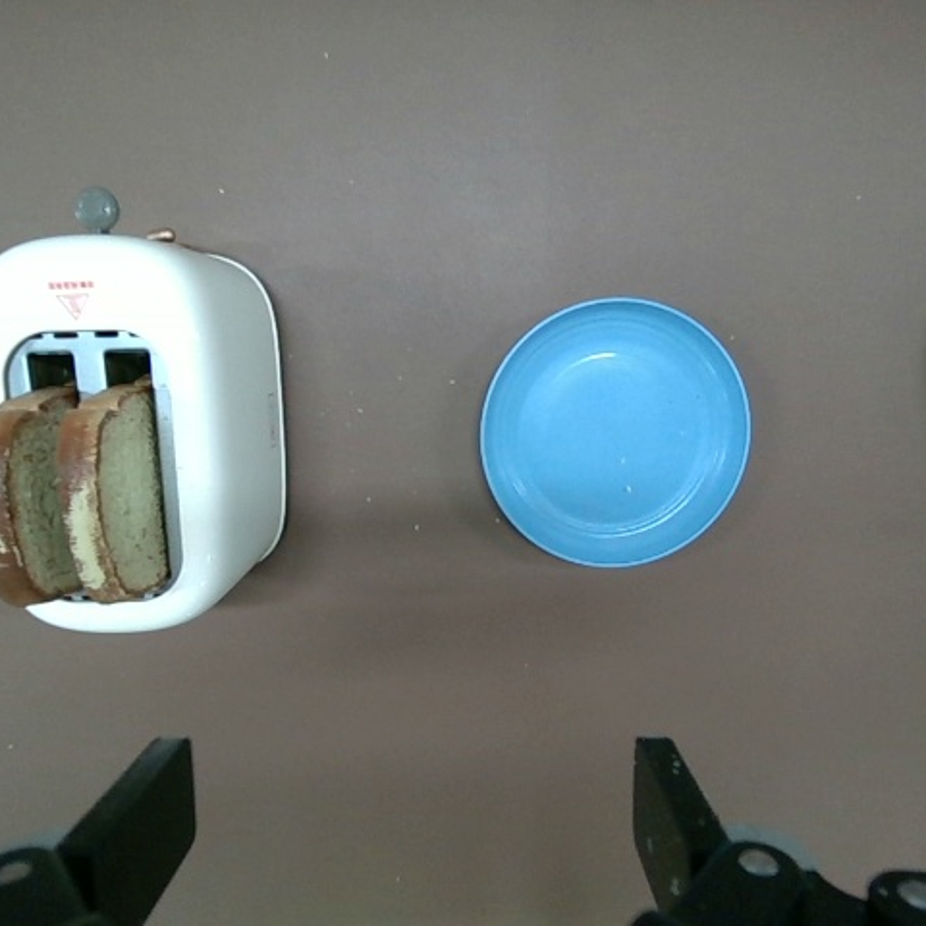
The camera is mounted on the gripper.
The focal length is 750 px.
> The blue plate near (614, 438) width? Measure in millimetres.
198 millimetres
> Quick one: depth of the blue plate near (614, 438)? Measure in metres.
0.564 metres
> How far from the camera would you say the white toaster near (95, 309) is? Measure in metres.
0.394 metres
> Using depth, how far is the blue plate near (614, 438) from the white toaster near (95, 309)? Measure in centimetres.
35.8 centimetres
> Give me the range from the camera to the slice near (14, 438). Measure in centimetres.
35.1 centimetres
